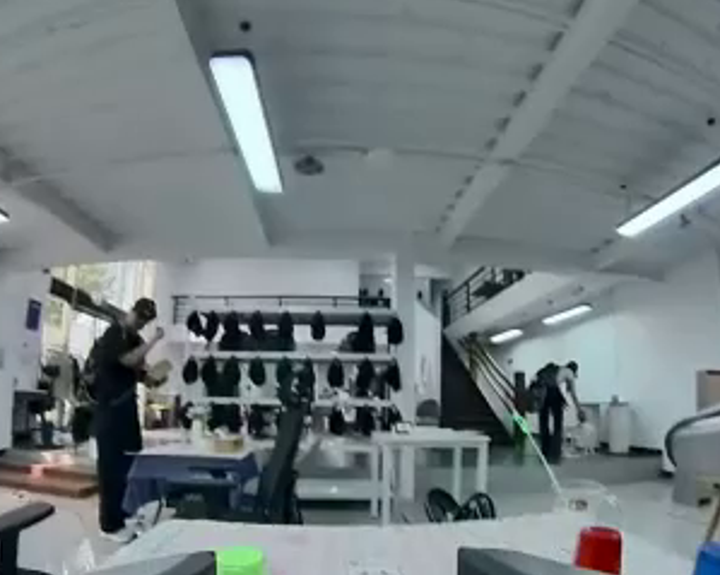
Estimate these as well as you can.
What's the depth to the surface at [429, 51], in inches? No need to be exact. 78
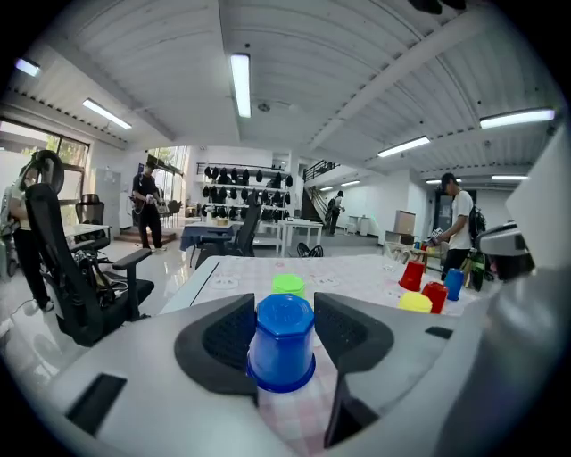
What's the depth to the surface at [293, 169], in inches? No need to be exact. 135
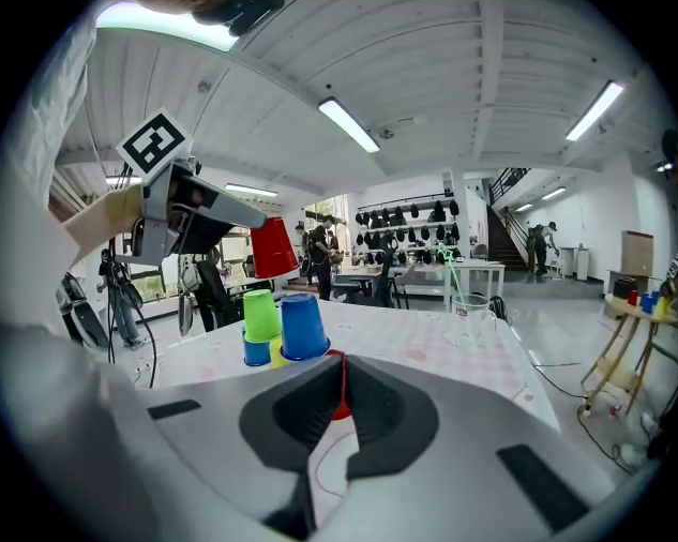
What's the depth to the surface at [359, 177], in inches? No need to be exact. 142
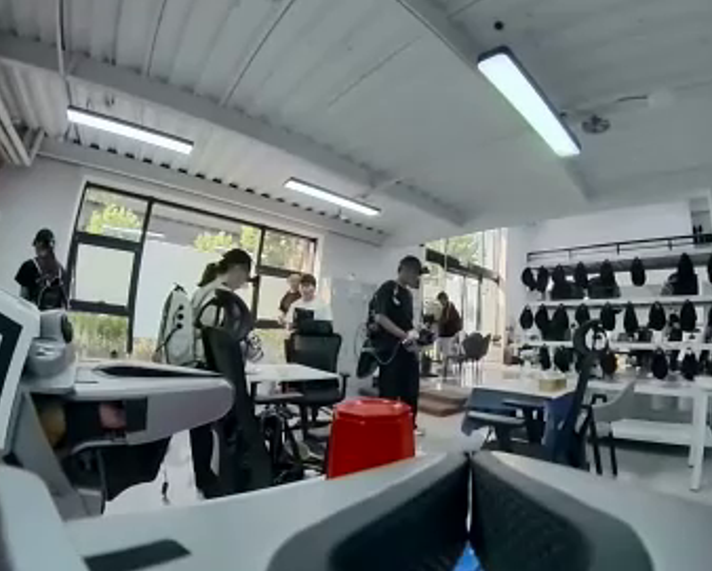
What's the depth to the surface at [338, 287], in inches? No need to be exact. 199
